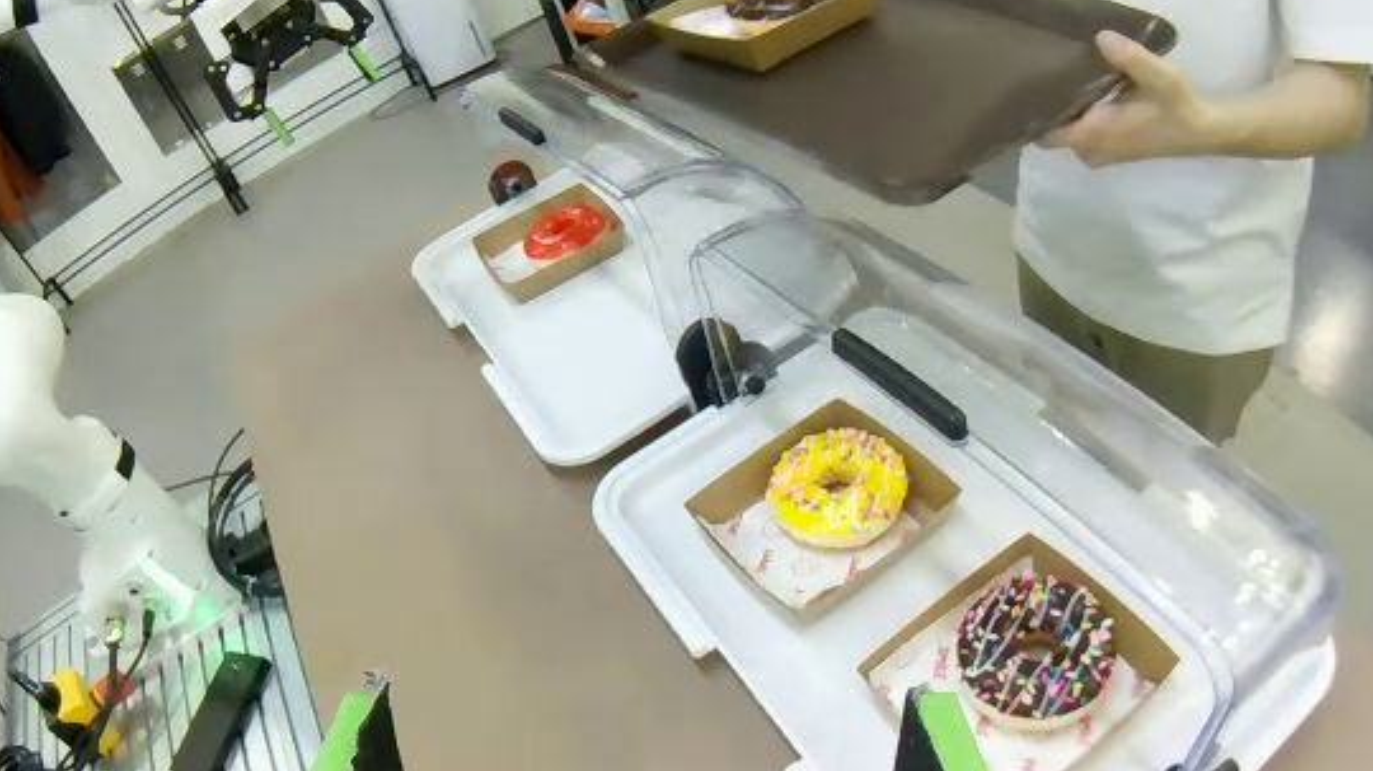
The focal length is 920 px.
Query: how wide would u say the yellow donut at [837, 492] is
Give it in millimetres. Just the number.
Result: 93
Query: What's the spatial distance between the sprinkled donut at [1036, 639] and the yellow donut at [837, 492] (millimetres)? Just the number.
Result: 174
